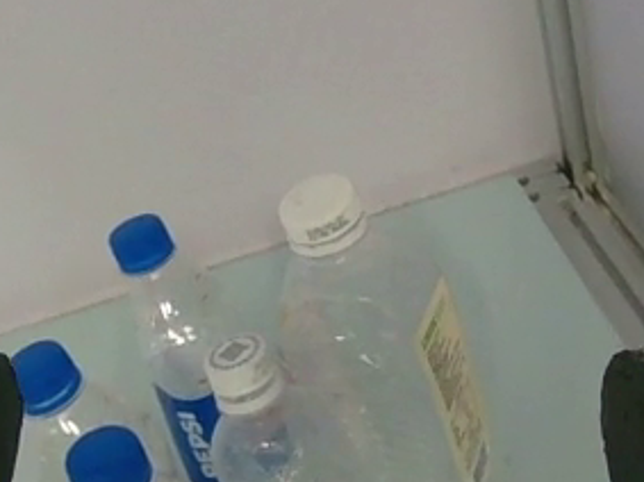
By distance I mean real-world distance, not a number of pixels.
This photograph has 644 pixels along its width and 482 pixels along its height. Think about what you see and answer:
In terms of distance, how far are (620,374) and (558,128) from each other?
0.774 meters

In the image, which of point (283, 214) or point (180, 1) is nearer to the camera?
point (283, 214)

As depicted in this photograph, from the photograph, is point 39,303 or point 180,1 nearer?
point 180,1

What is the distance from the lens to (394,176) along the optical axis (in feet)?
2.916

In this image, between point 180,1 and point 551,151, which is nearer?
point 180,1

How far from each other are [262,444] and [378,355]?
78 mm

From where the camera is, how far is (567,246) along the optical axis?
79.4cm

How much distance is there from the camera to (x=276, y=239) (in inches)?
35.52

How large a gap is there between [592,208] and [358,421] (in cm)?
43.9

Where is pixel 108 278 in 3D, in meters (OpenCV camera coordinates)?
(-0.197, 0.035, 0.900)

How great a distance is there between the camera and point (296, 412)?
43.2cm

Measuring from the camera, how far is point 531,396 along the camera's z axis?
648 millimetres

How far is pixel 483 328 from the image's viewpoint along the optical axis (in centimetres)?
71.9

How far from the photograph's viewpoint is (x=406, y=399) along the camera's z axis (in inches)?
19.14

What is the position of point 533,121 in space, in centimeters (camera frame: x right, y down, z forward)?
(18.9, -10.7, 88.1)

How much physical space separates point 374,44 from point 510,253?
0.686 feet

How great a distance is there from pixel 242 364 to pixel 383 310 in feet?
0.277

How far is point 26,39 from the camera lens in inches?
30.84

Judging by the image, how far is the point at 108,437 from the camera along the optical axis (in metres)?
0.368

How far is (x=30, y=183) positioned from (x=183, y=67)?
0.169m

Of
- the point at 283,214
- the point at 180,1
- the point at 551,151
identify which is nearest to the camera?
the point at 283,214

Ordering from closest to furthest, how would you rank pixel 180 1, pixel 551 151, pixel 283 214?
pixel 283 214 → pixel 180 1 → pixel 551 151

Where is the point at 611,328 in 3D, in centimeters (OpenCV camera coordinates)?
(20.1, 6.1, 68.2)
